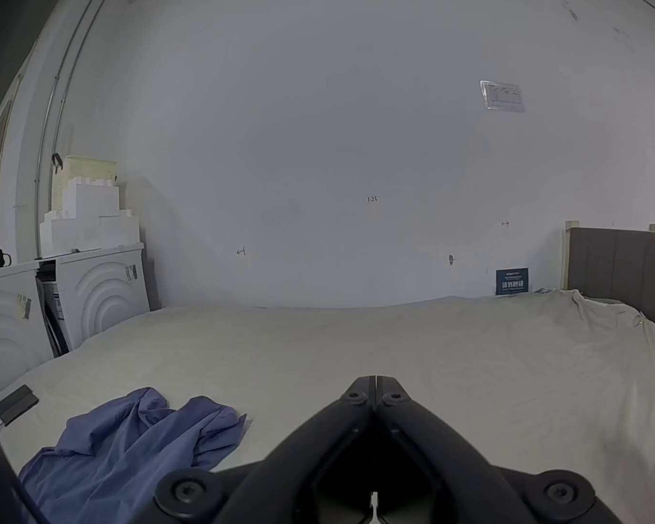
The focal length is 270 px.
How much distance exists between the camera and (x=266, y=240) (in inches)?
49.59

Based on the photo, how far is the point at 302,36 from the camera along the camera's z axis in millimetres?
1087

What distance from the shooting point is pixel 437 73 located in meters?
0.998

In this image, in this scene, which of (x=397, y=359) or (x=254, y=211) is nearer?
(x=397, y=359)

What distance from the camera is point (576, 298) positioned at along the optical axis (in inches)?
28.35

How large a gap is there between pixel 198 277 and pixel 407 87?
4.562 feet

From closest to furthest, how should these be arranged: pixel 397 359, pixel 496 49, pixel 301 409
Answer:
1. pixel 301 409
2. pixel 397 359
3. pixel 496 49

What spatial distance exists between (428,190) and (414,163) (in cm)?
13.7

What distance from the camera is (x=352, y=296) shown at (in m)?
1.210

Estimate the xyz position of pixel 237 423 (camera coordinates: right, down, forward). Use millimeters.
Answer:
(-164, 271, 402)

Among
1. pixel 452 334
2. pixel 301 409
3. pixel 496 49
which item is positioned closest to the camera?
pixel 301 409

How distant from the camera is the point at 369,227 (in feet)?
3.806

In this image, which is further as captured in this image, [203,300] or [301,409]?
[203,300]

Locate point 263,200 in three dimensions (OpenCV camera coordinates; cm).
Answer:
(-30.4, -28.3, 123.8)

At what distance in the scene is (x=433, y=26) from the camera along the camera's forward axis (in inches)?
37.56

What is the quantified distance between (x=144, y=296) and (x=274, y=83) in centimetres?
128.1

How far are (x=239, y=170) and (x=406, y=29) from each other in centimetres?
108.8

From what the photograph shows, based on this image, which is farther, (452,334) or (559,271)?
(559,271)

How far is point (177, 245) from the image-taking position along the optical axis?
4.493ft

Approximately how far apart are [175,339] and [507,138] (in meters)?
1.588

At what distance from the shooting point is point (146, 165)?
135.9 cm

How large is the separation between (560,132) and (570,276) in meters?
0.739

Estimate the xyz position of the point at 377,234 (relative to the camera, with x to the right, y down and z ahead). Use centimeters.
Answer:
(21.3, -12.1, 115.8)
